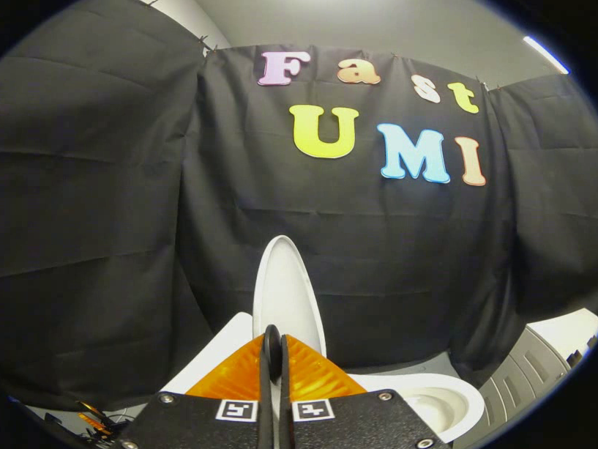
Point (x=416, y=173) appears at a camera distance of 1057 millimeters.
Point (x=237, y=160) appears at a camera distance of 1047 millimeters.
Point (x=201, y=177) appears at a camera distance of 1019 millimeters.
Point (x=429, y=225) appears at a camera distance of 1047 millimeters.
Point (x=205, y=228) appears at a camera distance of 1008 millimeters.
Point (x=211, y=113) appears at a camera distance of 1020 millimeters.
Along the camera's viewing axis, point (x=288, y=233) is 1070 millimeters out.
Measured point to point, point (x=205, y=228) and point (x=211, y=113) are 660 millimeters apart.
